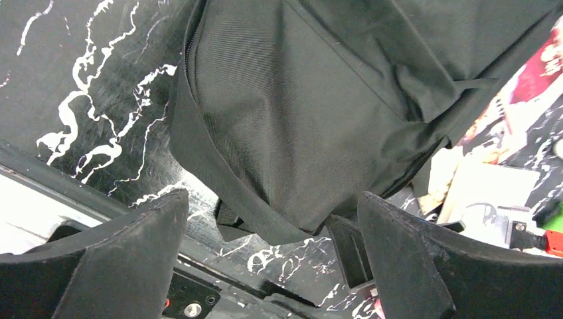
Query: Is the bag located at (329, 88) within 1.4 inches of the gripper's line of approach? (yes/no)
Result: no
